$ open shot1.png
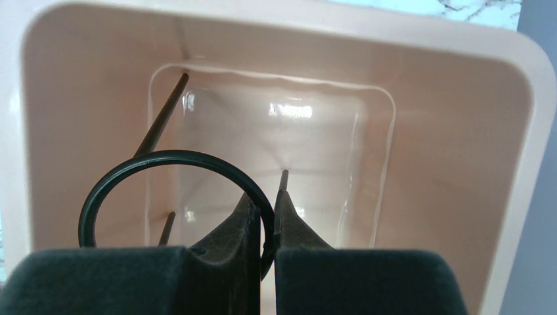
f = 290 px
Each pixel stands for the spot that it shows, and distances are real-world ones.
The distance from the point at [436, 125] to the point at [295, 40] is 10.6 cm.
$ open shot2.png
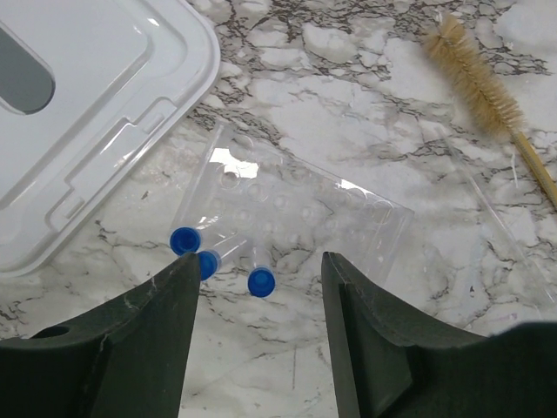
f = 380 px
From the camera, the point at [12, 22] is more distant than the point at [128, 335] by 15.6 cm.
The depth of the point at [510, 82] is 27.2 cm.
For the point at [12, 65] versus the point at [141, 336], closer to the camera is the point at [141, 336].
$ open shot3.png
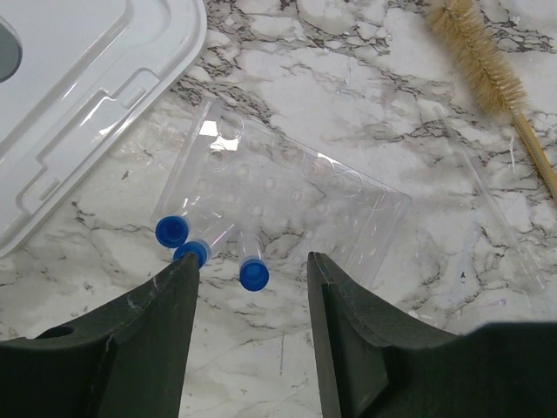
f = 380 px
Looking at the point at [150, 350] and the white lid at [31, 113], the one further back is the white lid at [31, 113].
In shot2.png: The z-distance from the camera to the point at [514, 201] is 27.3 cm.
